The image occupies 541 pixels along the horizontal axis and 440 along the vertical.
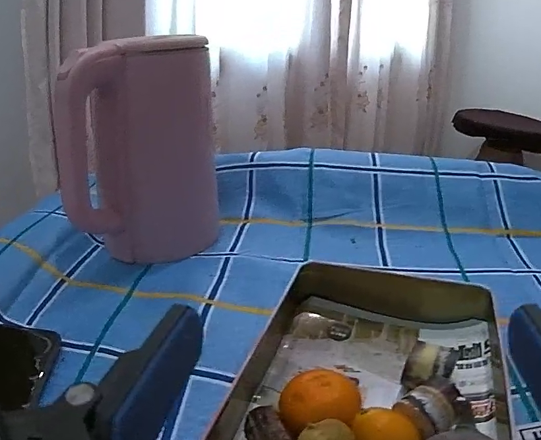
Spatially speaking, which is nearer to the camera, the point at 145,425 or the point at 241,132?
the point at 145,425

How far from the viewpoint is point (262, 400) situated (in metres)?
0.241

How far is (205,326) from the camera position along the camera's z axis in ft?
0.999

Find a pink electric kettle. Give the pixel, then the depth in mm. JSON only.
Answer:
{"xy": [148, 149], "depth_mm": 359}

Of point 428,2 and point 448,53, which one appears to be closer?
point 428,2

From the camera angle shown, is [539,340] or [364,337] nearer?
[539,340]

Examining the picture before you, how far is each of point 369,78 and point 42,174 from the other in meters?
1.457

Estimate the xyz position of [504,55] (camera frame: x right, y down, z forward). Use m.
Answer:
(1.455, -1.055, 2.100)

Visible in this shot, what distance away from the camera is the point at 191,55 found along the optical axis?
347mm

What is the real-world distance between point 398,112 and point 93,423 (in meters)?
2.247

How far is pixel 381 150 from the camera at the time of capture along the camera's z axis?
198.9cm

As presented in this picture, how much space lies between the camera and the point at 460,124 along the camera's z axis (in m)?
1.954

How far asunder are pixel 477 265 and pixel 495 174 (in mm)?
152

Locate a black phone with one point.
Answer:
[16,367]

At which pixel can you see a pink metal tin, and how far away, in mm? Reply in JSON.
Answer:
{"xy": [233, 420], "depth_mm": 206}

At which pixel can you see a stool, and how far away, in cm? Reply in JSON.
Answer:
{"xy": [504, 133], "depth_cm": 179.9}

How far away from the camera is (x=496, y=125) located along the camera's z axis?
1.827 metres

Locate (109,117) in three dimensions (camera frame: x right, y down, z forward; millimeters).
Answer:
(-150, -89, 340)

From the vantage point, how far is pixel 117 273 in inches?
14.88

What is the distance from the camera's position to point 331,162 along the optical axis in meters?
0.494

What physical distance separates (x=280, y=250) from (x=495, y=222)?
0.841 feet
